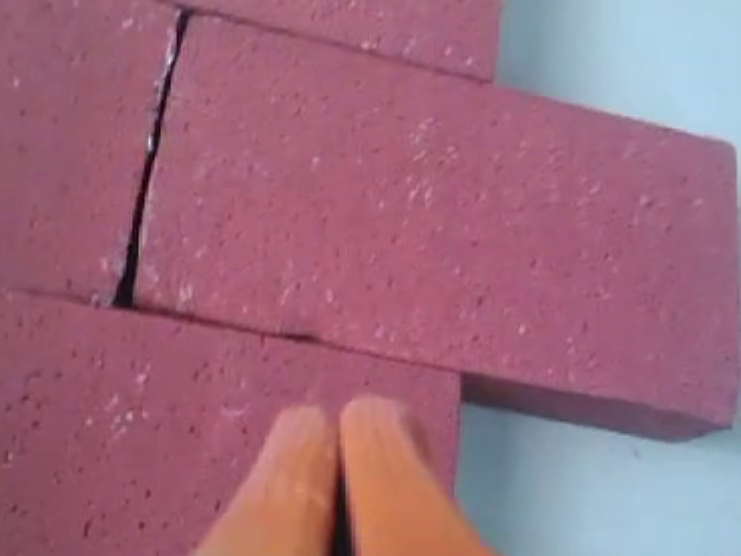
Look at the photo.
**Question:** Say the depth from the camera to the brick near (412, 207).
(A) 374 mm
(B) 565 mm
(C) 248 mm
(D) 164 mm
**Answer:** A

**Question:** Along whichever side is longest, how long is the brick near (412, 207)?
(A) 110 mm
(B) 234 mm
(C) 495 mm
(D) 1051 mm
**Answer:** B

